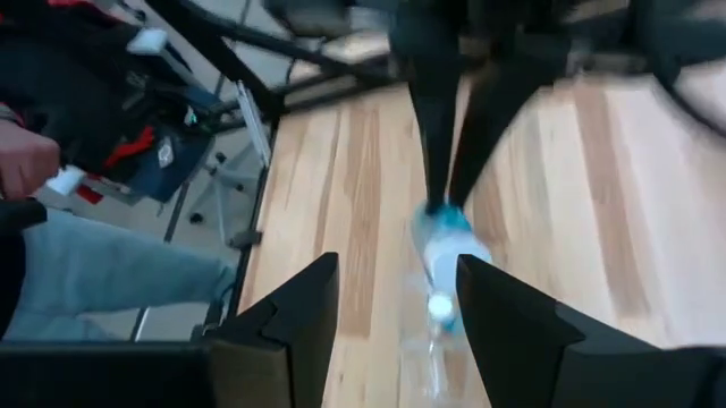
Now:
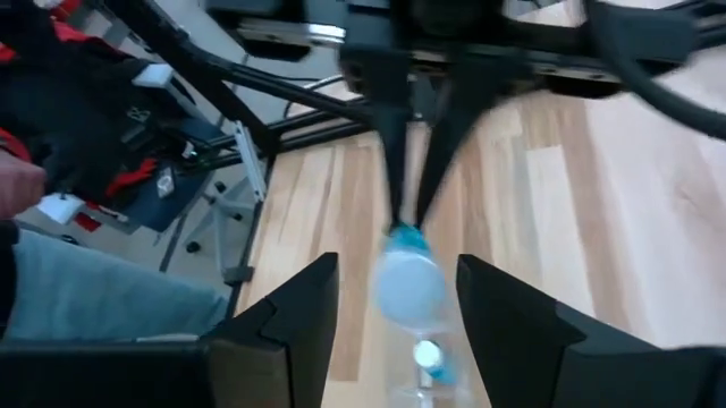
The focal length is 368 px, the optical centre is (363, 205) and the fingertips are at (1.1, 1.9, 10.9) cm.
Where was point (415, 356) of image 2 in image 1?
[429, 305]
